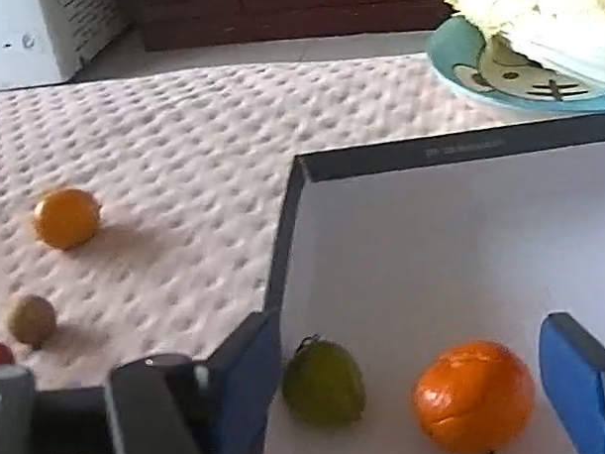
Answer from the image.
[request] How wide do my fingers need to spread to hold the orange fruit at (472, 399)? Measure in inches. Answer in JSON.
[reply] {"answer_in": 1.5}
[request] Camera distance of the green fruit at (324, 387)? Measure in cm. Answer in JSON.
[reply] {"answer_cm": 24.6}
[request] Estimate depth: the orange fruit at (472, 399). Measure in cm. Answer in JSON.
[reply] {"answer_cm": 21.9}
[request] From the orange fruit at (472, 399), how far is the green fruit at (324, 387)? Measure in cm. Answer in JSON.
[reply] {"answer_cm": 5.6}
